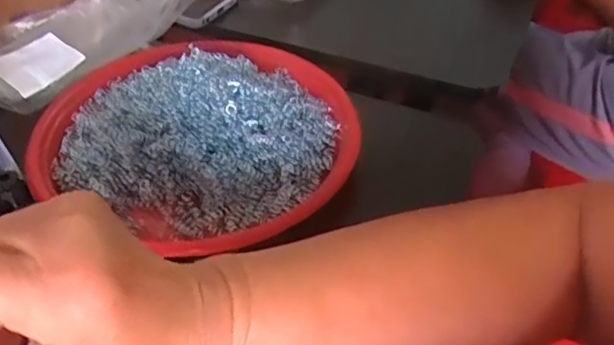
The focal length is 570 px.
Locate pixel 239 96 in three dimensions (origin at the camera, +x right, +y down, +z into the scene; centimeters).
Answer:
(-4.9, -5.5, 41.8)

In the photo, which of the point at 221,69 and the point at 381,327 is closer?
the point at 381,327

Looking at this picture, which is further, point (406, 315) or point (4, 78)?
point (4, 78)

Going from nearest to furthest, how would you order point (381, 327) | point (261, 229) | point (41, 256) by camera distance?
point (41, 256) < point (381, 327) < point (261, 229)

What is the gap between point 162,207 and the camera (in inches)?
15.70

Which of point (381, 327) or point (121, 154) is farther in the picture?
point (121, 154)

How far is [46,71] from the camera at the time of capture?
0.45m

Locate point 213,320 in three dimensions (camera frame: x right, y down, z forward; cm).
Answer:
(-4.0, 6.3, 24.4)

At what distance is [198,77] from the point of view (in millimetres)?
416

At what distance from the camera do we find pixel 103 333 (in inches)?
7.89

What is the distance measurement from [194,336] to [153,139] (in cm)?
19.9

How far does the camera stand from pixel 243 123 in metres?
0.41

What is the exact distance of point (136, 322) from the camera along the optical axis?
0.686 feet

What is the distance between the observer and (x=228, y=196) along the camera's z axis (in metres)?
0.40

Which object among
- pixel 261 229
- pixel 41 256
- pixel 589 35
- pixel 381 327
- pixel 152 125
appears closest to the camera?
pixel 41 256

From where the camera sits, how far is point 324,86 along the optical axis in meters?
0.47

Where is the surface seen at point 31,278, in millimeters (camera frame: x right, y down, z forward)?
(-93, 36, 193)

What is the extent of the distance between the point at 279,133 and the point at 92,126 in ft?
0.45

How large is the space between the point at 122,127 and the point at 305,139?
0.435 ft

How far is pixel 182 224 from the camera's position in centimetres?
38.5

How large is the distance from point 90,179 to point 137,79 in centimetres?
8.2

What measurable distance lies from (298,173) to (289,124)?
0.149ft

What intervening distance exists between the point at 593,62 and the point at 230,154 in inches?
22.63
